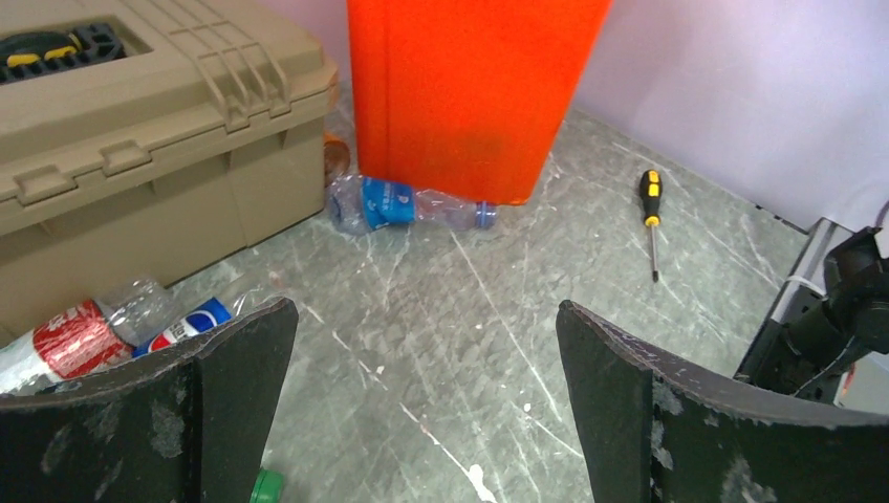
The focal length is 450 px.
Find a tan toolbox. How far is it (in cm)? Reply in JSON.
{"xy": [161, 162], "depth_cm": 33.8}
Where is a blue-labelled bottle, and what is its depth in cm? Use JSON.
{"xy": [257, 285], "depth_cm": 47.3}
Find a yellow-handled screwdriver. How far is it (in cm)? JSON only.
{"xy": [649, 183], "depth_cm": 63.6}
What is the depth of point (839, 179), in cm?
63.8
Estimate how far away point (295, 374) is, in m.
0.41
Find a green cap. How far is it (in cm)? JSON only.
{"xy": [269, 479], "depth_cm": 32.9}
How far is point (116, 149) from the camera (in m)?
0.32
